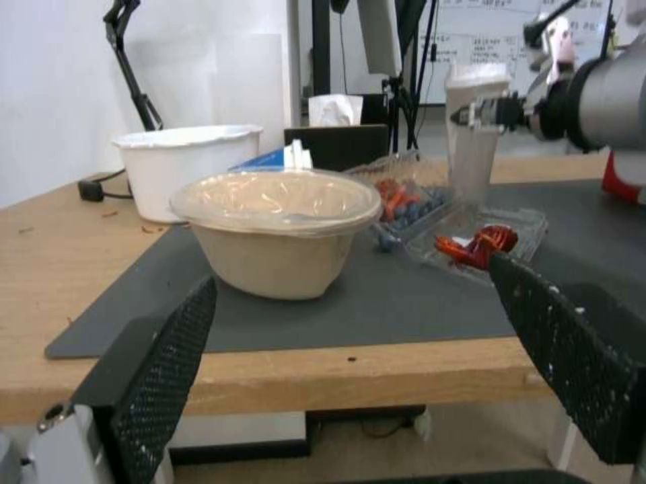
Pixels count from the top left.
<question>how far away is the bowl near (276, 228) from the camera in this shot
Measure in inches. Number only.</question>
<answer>9.1</answer>
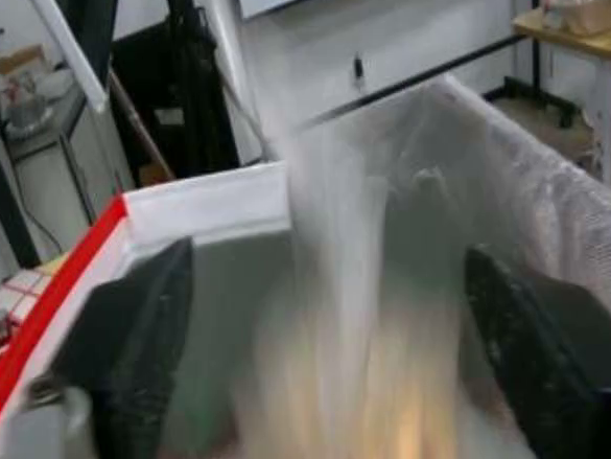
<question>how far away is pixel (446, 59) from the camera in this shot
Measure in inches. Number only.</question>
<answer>115.2</answer>
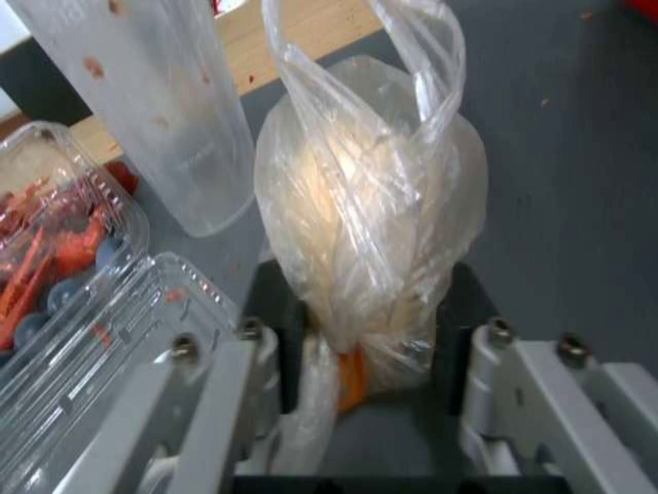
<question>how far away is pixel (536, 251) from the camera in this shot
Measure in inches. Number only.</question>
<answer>5.2</answer>
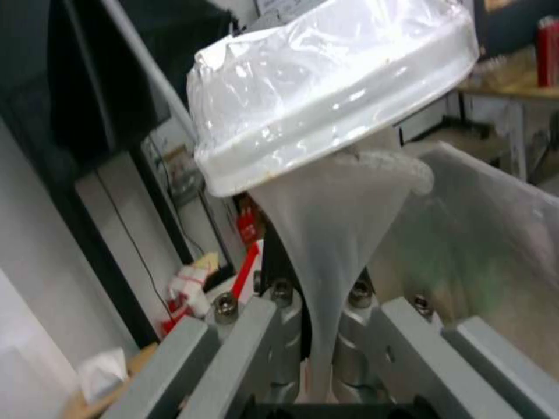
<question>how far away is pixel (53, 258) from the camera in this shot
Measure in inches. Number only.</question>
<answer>28.7</answer>
